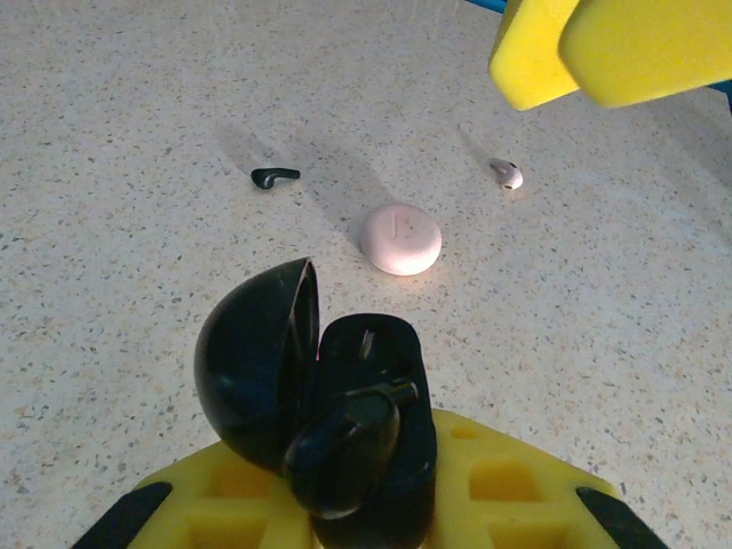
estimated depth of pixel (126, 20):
38.3cm
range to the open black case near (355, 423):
5.3cm
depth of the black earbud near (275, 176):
29.1cm
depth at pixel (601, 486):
6.1cm
